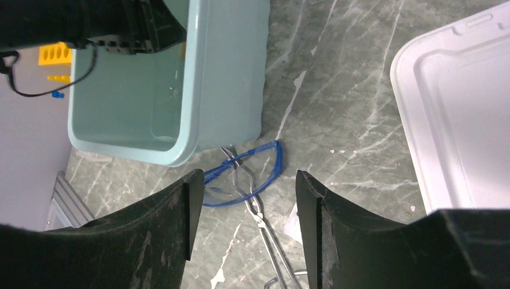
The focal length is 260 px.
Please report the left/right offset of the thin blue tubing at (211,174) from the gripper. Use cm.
left 6.4 cm

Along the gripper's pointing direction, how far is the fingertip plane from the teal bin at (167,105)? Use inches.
8.9 in

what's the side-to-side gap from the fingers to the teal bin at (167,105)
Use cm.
left 13.9 cm

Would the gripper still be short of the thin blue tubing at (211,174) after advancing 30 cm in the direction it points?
no

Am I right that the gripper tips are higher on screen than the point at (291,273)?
yes

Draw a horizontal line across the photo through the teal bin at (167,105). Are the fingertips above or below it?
below

